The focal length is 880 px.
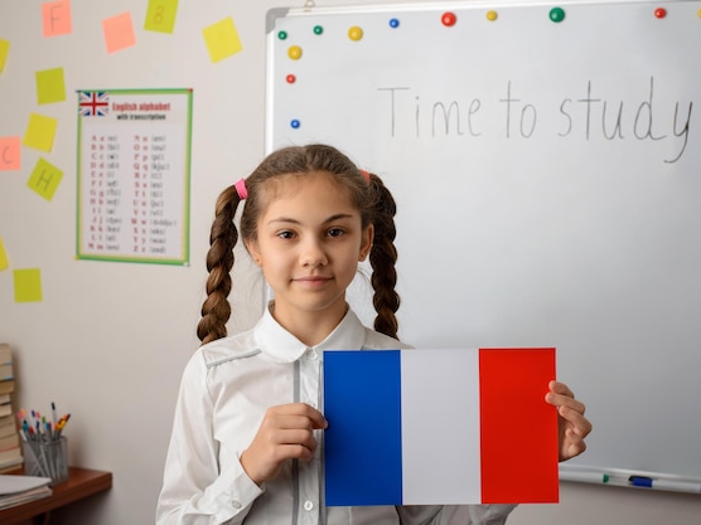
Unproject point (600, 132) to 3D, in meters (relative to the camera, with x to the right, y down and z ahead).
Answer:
(0.52, -0.27, 1.81)

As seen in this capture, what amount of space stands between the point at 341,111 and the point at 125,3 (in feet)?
2.23

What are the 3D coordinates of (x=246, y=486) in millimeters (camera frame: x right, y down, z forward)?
(-126, 272, 1069)

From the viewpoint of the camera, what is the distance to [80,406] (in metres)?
2.34

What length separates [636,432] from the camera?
71.0 inches

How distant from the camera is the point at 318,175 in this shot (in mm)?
1212

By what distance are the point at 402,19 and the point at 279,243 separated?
96 cm

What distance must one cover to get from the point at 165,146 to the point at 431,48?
723 millimetres

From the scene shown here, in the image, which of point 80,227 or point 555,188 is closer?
point 555,188

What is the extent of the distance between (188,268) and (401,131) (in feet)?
2.13

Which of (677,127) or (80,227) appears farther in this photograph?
(80,227)

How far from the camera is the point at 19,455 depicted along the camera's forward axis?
2.31m

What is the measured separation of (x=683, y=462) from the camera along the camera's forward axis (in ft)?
5.81

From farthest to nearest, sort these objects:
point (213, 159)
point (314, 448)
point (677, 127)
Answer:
point (213, 159) > point (677, 127) > point (314, 448)

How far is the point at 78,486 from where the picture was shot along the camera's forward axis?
2189 mm

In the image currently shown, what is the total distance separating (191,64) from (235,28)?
0.49 feet

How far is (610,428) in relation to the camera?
1.82m

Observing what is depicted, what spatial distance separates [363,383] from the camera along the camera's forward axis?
3.61 feet

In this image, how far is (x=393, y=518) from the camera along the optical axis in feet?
3.92

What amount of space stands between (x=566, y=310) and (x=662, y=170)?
0.34m

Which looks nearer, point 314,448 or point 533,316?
point 314,448

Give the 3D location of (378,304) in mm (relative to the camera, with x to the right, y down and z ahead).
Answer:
(46, 68, 1438)

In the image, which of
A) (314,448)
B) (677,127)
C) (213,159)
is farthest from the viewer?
(213,159)
